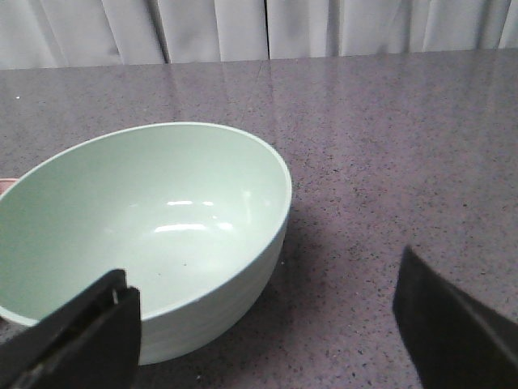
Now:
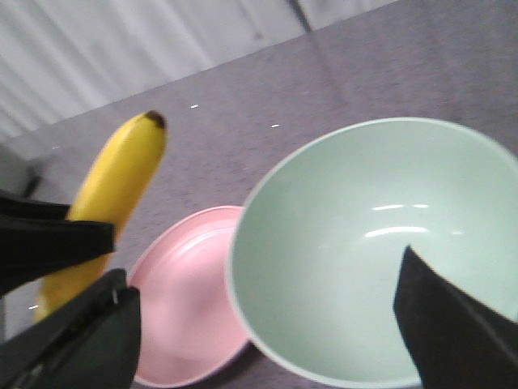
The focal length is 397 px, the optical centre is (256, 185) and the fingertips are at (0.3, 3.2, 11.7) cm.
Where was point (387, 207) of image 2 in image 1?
[181, 203]
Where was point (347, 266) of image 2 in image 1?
[131, 253]
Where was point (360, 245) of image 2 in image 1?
[149, 236]
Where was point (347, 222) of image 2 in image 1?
[142, 213]
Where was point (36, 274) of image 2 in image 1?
out of view
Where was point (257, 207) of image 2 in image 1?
[34, 183]
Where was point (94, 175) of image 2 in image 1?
out of view
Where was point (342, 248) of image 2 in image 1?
[131, 236]
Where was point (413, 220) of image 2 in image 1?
[201, 218]
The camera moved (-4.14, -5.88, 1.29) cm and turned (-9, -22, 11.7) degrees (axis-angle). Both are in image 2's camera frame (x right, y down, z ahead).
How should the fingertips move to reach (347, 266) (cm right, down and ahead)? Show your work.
Same point in image 1: (131, 253)
Lens distortion: small
With the camera's turn undone = (131, 253) rotated by (9, 22, -11.7) degrees = (297, 196)
Shift in y = 196 - 266 = -70 px
Pixels from centre = 196 - 185 = 11 px
Depth = (focal length * move down - pixels from centre * move ahead) / shift = (397 * (-5.88) - 11 * 1.29) / (-70) = (-2334.36 - 14.19) / (-70) = -2348.55 / (-70) = 33.6 cm
Right of the camera = (x - centre x) * depth / focal length = (347 - 256) * 33.6 / 397 = 7.7 cm
Down from the camera = (y - centre y) * depth / focal length = (266 - 185) * 33.6 / 397 = 6.9 cm
From the fingertips = (right, down, depth) - fingertips = (7.7, 6.9, 33.6) - (0.3, 3.2, 11.7) = (7.4, 3.7, 21.9) cm
Between the fingers? no
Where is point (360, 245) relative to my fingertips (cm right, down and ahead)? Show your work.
Same point in image 1: (149, 236)
Lens distortion: small
With the camera's turn undone = (149, 236) rotated by (9, 22, -11.7) degrees = (309, 177)
Shift in y = 177 - 245 = -68 px
Pixels from centre = 177 - 185 = -8 px
Depth = (focal length * move down - pixels from centre * move ahead) / shift = (397 * (-5.88) - (-8) * 1.29) / (-68) = (-2334.36 - (-10.32)) / (-68) = -2324.04 / (-68) = 34.2 cm
Right of the camera = (x - centre x) * depth / focal length = (360 - 256) * 34.2 / 397 = 9.0 cm
Down from the camera = (y - centre y) * depth / focal length = (245 - 185) * 34.2 / 397 = 5.2 cm
From the fingertips = (right, down, depth) - fingertips = (9.0, 5.2, 34.2) - (0.3, 3.2, 11.7) = (8.7, 2.0, 22.5) cm
Between the fingers? no
